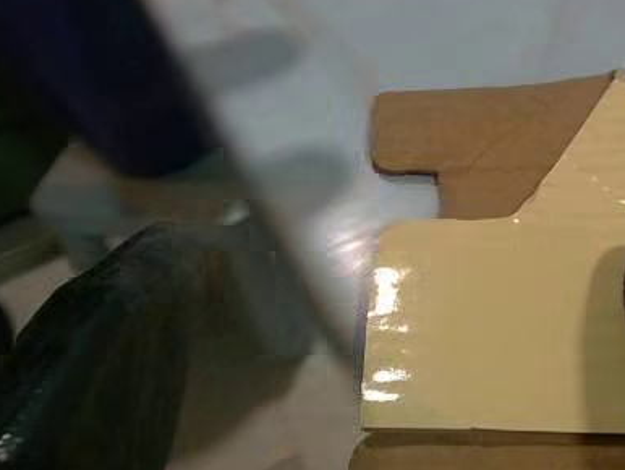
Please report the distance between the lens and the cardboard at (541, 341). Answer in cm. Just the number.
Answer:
10.2
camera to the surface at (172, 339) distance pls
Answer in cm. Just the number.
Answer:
8.5
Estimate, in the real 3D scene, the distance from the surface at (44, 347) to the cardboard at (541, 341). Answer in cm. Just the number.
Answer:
7.2
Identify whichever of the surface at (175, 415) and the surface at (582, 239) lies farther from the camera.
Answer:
surface at (582, 239)
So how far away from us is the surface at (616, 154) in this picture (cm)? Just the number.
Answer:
12.0
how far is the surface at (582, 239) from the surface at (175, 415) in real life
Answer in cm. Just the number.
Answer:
7.2
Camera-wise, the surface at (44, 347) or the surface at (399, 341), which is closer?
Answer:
surface at (44, 347)
